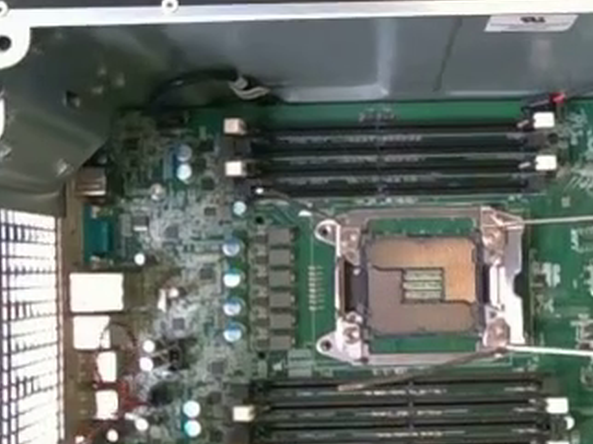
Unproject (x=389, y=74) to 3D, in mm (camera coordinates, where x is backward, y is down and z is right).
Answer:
(-316, -64, 41)

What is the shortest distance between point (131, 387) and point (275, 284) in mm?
88

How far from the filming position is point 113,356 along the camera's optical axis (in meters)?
0.355

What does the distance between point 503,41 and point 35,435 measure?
0.812ft

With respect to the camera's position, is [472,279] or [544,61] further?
[472,279]

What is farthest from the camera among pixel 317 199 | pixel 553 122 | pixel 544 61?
pixel 317 199

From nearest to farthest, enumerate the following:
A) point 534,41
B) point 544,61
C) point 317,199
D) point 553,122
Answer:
point 534,41, point 544,61, point 553,122, point 317,199

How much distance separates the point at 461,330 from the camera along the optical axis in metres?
0.347

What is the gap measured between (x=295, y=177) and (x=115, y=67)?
0.102 metres

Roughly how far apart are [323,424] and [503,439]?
8.8cm

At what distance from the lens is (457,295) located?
0.349 metres

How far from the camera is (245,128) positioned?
0.357 metres

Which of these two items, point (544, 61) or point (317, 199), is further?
point (317, 199)

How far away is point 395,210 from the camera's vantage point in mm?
357

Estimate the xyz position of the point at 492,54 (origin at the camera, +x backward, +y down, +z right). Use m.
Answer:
(-0.284, -0.067, 0.078)

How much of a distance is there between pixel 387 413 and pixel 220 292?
4.02 inches

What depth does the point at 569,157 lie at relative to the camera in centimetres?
34.9

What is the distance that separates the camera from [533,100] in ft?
1.122

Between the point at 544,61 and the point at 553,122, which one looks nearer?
the point at 544,61

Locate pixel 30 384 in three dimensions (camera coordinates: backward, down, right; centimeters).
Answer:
(-30.9, 6.7, -10.8)

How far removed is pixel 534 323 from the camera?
346 mm

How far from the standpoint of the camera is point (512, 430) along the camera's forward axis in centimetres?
34.0

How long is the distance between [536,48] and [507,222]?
3.82 inches
